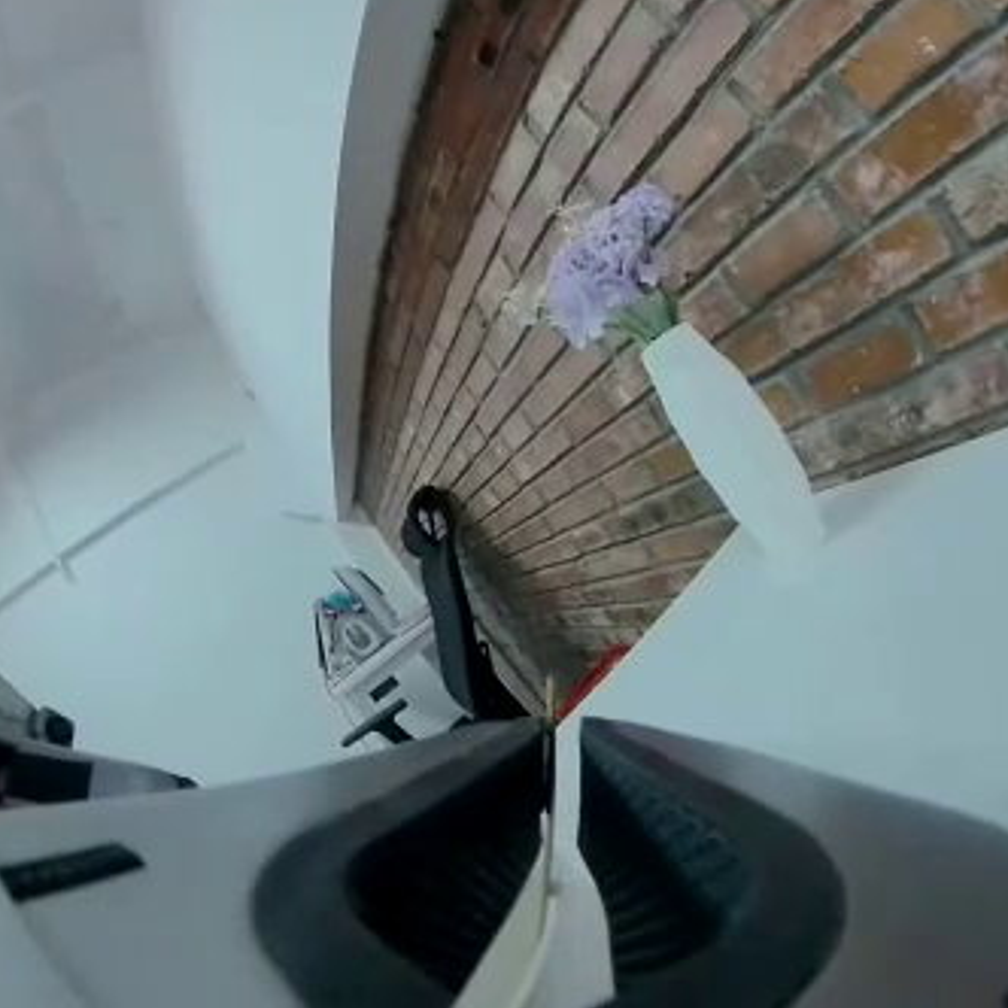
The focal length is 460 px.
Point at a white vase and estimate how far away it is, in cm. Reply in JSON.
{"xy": [724, 426], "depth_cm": 35.0}
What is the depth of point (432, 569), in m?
1.24
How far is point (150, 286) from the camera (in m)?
2.02
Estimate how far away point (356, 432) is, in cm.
156.9
